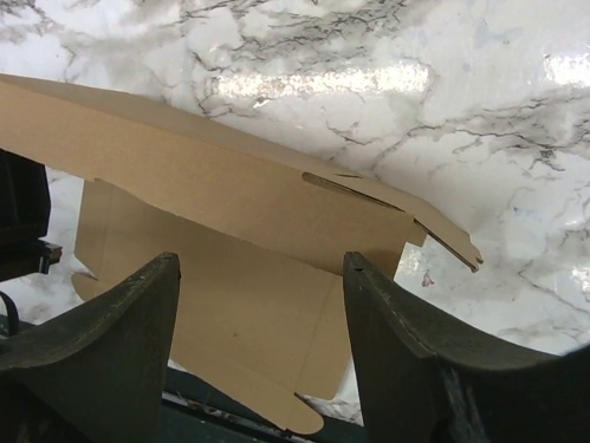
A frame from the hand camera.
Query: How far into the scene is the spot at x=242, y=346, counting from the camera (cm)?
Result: Along the camera's viewing axis, the spot at x=242, y=346 is 34.5 centimeters out.
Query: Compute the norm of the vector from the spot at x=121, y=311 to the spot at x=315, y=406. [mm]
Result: The spot at x=121, y=311 and the spot at x=315, y=406 are 264 millimeters apart.
